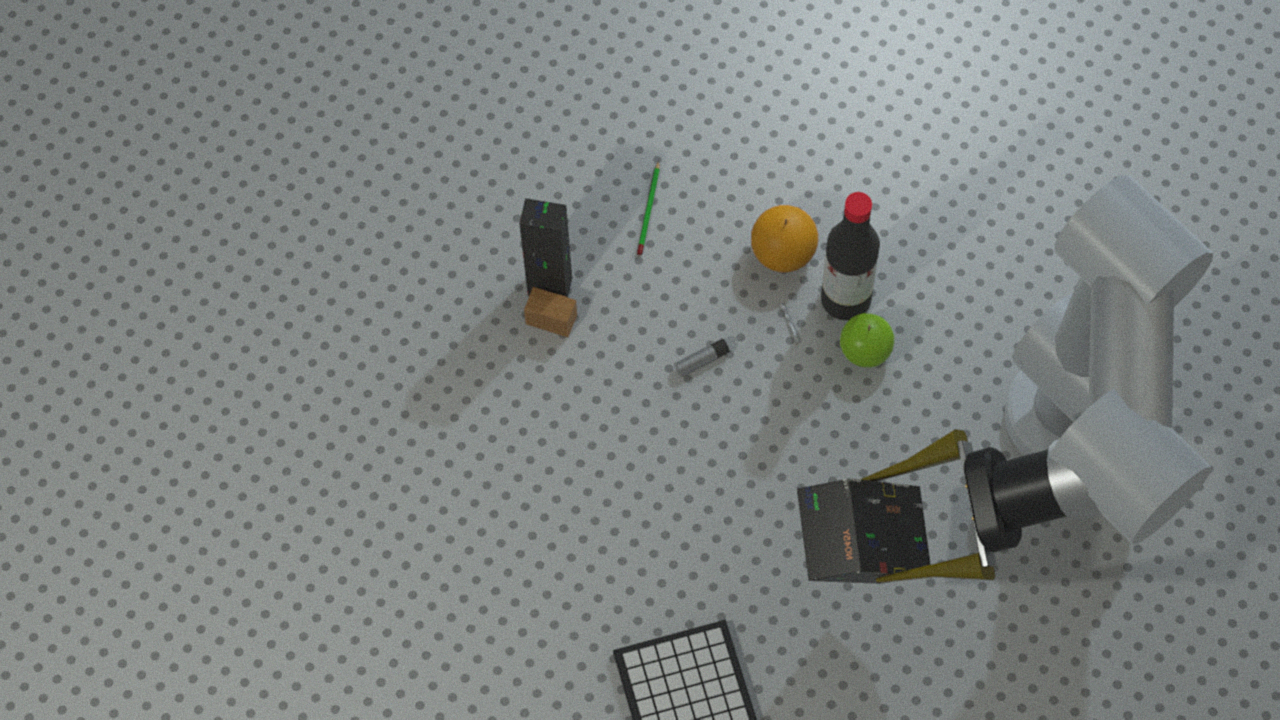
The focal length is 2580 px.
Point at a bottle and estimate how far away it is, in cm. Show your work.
Position in the image: (850, 261)
Opposite edges: (826, 252), (877, 260)
Size in the image = √((877 - 826)² + (260 - 252)²) = 52 px
Real size ≈ 5.8 cm
Depth = focal length × real size / size in the image = 2580 × 5.8 / 52 = 287.8 cm
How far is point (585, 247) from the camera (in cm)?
307.3
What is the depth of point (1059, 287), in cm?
304.2
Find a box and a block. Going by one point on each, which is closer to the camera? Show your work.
Box: pixel (862, 530), depth ≈ 264.9 cm
Block: pixel (550, 312), depth ≈ 299.0 cm
Depths: 264.9 < 299.0
Answer: box
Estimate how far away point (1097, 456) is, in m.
2.530
